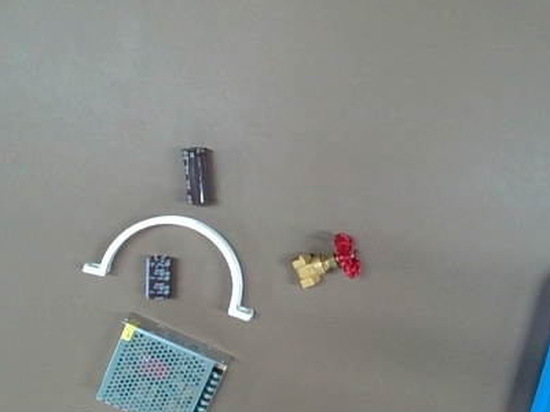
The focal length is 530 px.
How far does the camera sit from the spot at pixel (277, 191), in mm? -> Roughly 616 mm
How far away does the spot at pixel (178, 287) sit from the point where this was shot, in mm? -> Roughly 627 mm
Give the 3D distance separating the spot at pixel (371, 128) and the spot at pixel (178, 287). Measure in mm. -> Roughly 291 mm
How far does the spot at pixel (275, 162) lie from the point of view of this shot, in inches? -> Roughly 24.2 in
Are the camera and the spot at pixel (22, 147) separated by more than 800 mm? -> Nope
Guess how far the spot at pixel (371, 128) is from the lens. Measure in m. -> Roughly 0.610 m
